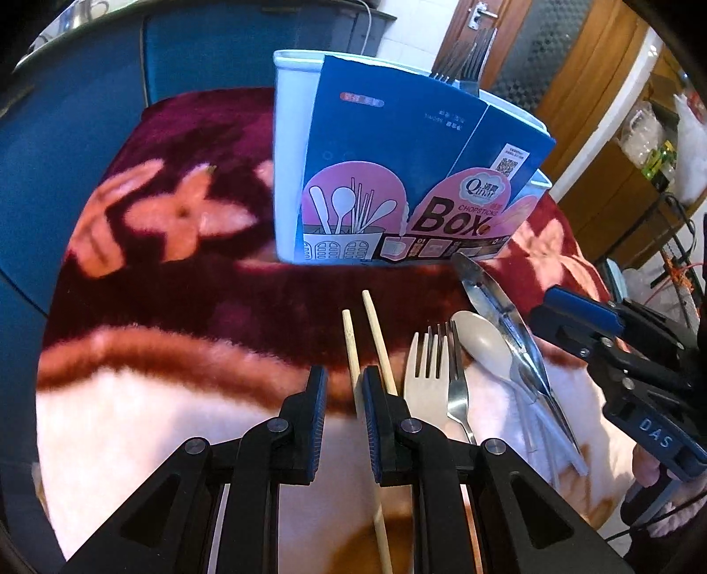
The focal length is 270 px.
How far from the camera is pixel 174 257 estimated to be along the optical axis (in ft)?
0.521

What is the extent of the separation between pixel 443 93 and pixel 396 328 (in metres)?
0.119

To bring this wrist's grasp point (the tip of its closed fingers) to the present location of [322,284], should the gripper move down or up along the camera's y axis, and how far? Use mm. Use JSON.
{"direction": "up", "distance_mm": 45}

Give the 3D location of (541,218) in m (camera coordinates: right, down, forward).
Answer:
(0.249, -0.108, 0.274)

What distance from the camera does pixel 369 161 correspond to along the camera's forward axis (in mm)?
104

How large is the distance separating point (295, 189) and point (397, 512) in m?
0.163

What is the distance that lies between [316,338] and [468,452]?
9.1 cm

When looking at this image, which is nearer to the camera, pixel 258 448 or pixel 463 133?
pixel 258 448

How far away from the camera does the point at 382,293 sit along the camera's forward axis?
159 millimetres

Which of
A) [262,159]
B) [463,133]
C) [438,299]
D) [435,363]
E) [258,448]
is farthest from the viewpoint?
[262,159]

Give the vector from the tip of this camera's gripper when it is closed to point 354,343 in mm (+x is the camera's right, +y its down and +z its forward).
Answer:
(4, -14, 7)

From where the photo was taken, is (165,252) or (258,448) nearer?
(258,448)

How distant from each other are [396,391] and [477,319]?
0.073 meters

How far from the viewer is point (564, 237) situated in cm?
28.0

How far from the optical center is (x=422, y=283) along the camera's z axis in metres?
0.170

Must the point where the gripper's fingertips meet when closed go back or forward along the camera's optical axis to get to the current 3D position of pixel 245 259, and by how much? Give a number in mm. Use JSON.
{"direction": "forward", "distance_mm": 31}

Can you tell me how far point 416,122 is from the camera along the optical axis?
8.8cm

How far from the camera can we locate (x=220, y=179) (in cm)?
18.1

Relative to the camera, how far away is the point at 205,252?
0.164 m

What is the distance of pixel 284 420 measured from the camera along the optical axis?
0.266 ft

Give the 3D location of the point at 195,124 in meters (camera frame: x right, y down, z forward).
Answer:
(-0.166, -0.194, 0.217)

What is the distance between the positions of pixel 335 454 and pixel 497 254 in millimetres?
204

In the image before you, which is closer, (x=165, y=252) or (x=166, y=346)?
(x=166, y=346)

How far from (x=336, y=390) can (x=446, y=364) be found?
0.061 m

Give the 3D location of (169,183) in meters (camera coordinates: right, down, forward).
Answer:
(-0.142, -0.095, 0.169)

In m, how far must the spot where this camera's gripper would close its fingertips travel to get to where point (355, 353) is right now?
0.011

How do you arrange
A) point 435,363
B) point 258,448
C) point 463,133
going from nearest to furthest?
1. point 258,448
2. point 463,133
3. point 435,363
